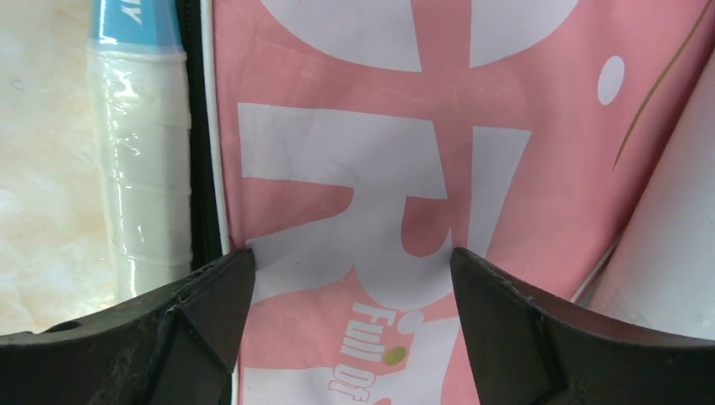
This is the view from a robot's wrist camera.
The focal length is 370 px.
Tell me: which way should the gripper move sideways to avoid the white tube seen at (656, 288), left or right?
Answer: left
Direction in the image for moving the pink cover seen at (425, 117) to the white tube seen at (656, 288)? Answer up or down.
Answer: down
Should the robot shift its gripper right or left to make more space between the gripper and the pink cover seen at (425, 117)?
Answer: left
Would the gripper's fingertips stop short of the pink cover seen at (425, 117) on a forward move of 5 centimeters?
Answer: no
